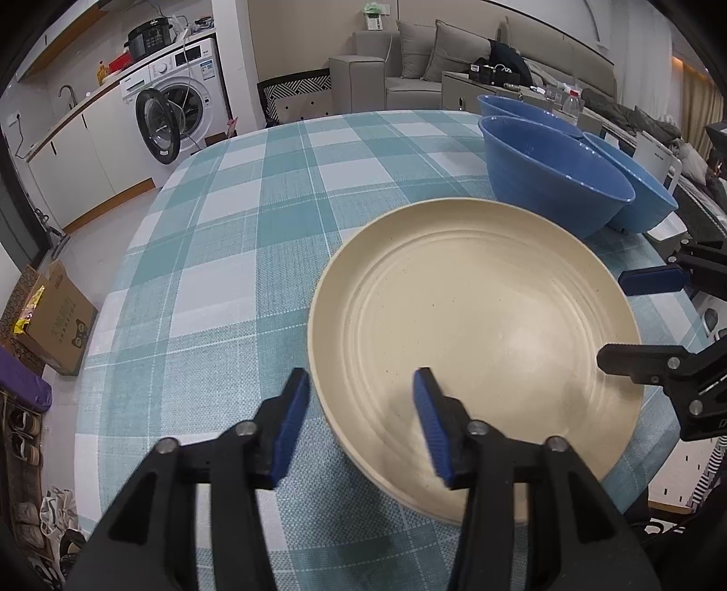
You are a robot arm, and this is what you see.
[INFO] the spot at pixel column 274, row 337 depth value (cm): 17.5
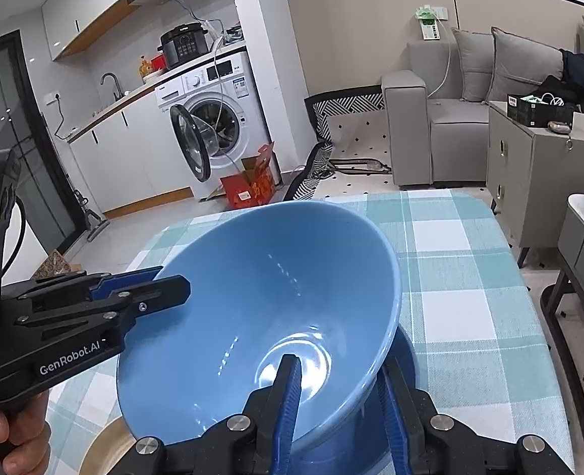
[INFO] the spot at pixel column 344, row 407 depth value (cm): 9.2
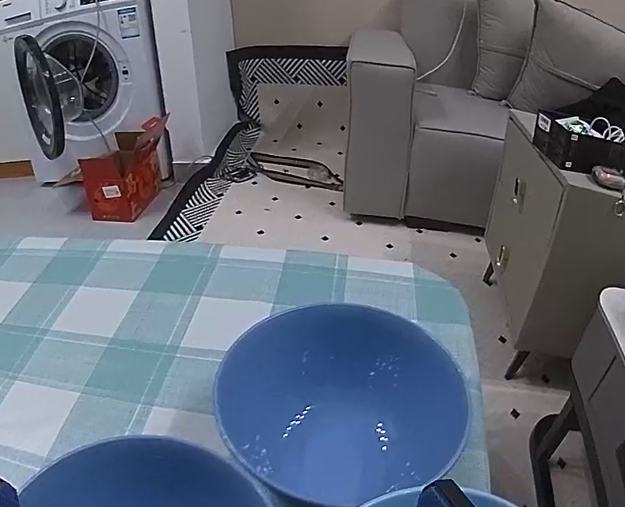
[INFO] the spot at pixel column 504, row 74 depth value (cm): 159.3
